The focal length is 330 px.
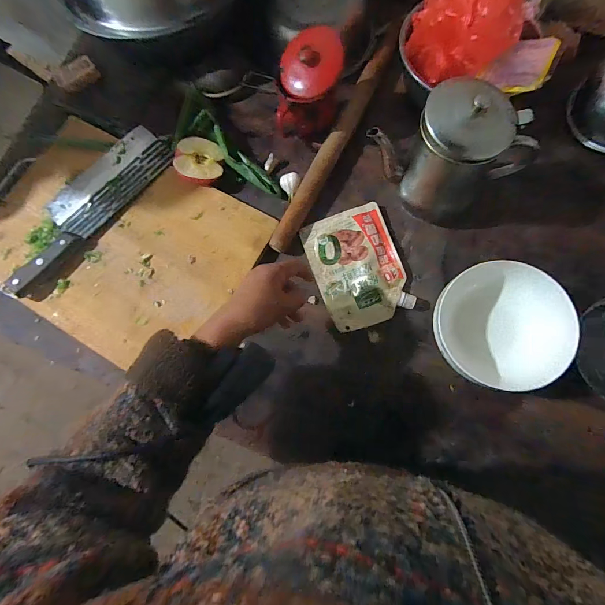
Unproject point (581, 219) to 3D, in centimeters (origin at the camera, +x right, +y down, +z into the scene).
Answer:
(41.6, -12.5, 47.5)

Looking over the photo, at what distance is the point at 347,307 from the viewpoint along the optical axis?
1.543 ft

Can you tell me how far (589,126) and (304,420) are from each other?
2.077 ft

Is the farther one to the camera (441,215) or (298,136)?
(298,136)

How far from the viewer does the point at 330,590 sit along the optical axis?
0.11 metres

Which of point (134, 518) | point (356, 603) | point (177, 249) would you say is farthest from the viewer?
point (177, 249)

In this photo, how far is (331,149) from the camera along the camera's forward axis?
495 mm

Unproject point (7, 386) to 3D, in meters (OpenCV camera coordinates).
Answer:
(-1.162, 0.330, 1.342)

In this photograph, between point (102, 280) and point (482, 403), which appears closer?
point (482, 403)

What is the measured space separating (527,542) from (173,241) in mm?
506

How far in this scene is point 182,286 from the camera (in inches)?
19.46

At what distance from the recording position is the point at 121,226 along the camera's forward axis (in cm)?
51.9

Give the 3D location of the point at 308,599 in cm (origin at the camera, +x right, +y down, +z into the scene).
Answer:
(0.2, 9.4, 10.6)

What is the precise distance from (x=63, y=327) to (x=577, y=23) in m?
0.94

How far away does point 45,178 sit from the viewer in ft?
1.80

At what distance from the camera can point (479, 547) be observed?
14.5 centimetres

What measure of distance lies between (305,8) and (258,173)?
0.30m

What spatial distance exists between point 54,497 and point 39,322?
1.247 feet

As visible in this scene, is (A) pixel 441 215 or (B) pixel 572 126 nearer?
(A) pixel 441 215

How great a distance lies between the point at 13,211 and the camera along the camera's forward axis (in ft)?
1.78

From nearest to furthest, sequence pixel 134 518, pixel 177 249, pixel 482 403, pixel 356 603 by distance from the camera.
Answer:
pixel 356 603 < pixel 134 518 < pixel 482 403 < pixel 177 249

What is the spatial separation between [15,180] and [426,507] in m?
0.72

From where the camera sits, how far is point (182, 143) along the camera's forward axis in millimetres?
508
